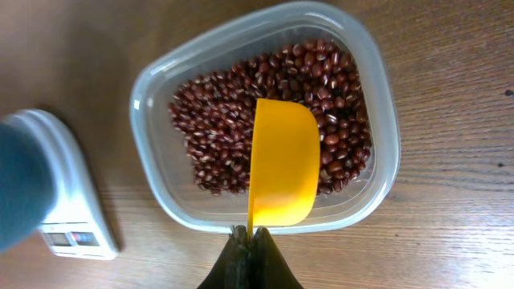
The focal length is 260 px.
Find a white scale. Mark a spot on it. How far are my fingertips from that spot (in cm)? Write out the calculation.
Where the fingertips would meet: pixel (254, 239), depth: about 9.5 cm
White scale: pixel (74, 229), depth: about 36.1 cm
Forward = object depth - fingertip depth = 36.1 - 9.5 = 26.6 cm
Right of the fingertips: about -25.2 cm
Down from the fingertips: about 8.5 cm
Distance = sqrt(forward^2 + right^2 + down^2) = sqrt(26.6^2 + (-25.2)^2 + 8.5^2) = 37.6 cm
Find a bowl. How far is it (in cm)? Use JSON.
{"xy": [291, 22], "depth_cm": 12.4}
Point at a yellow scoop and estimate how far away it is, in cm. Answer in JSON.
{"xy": [284, 168], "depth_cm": 9.6}
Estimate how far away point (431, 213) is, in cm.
18.0
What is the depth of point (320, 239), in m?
0.222
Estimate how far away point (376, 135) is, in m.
0.117
